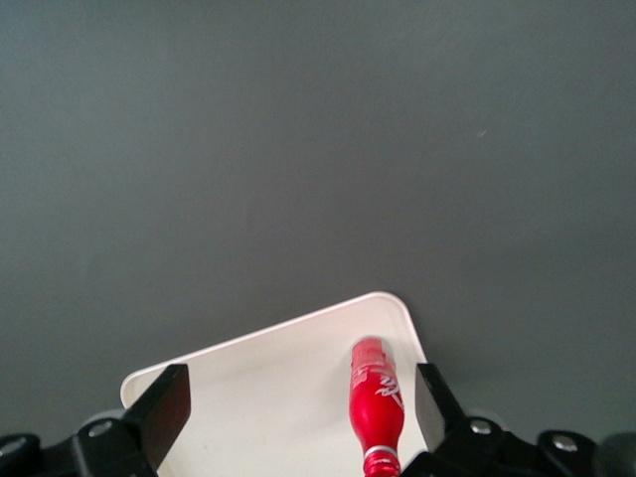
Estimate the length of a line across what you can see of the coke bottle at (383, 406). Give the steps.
Physical span ~ 4.2 cm
Endpoints: (349, 406), (403, 406)
Span in the image = 403 - 349 = 54 px
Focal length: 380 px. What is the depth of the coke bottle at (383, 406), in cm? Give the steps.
Distance from the camera = focal length * physical span / span in the image = 380 * 4.2 / 54 = 29.6 cm
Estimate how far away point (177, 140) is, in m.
0.40
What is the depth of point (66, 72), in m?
0.39
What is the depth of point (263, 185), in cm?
40.3
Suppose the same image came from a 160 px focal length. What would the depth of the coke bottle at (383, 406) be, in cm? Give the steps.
Distance from the camera = focal length * physical span / span in the image = 160 * 4.2 / 54 = 12.4 cm
